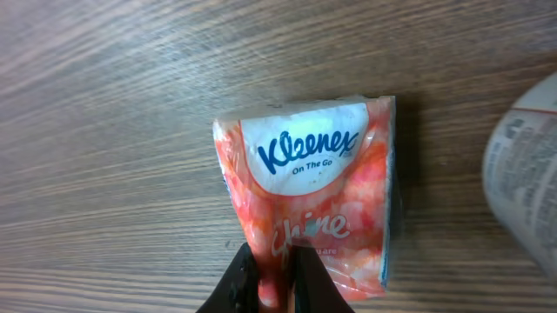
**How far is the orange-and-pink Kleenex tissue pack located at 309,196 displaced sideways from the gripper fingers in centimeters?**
right 1.0

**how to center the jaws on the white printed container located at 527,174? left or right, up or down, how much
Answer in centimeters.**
right 6.0; up 4.0

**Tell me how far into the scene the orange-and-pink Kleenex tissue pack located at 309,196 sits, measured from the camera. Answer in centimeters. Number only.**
8.4

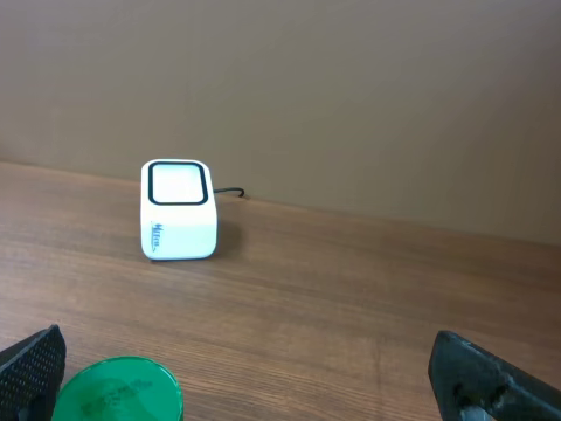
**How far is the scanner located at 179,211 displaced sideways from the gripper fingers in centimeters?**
left 8.2

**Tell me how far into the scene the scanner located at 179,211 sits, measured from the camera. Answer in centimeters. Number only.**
44.6

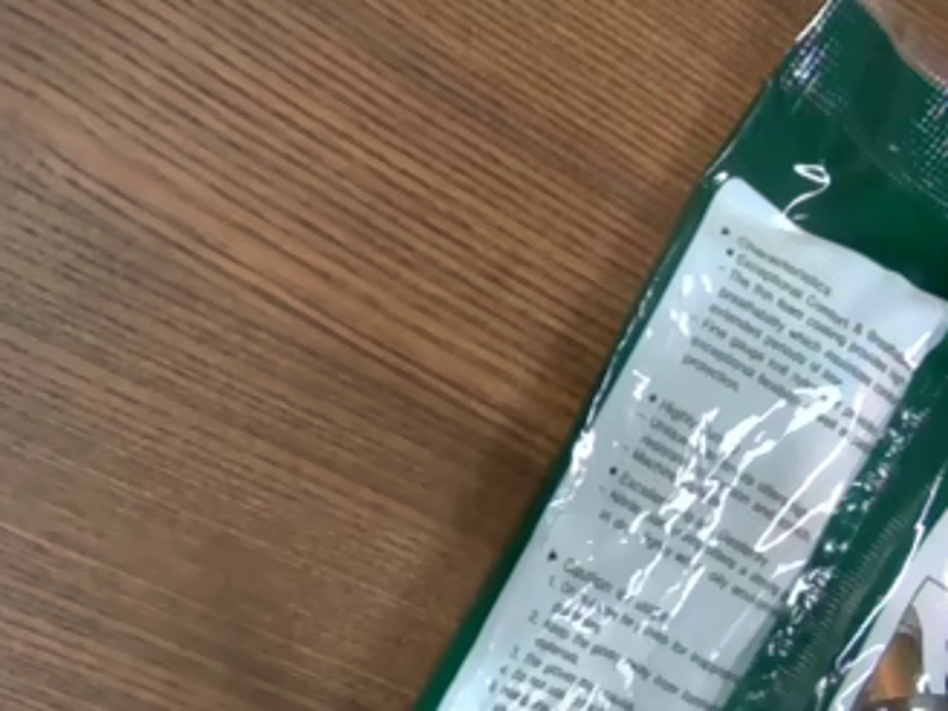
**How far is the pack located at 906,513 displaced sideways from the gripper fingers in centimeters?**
right 8.4

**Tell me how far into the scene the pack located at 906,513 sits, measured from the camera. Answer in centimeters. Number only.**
18.0

